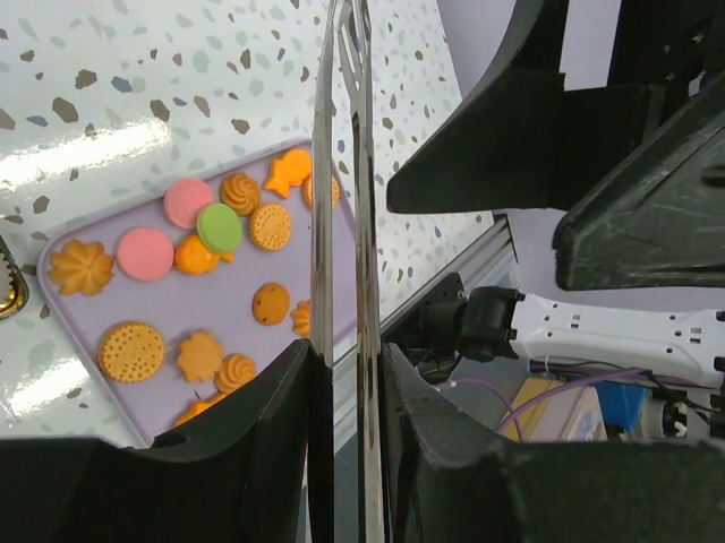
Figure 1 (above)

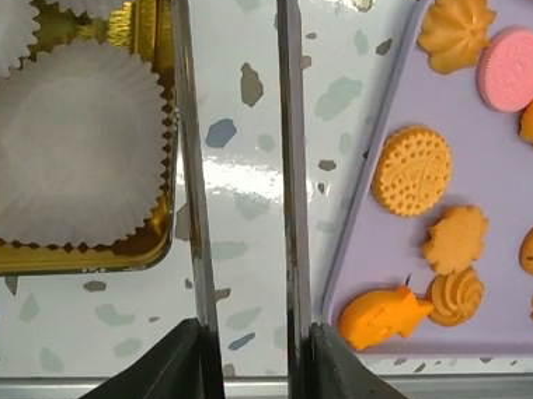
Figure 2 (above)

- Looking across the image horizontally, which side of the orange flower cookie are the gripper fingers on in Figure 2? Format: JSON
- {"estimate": "left"}
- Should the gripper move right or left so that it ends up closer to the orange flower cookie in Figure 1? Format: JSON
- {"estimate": "left"}
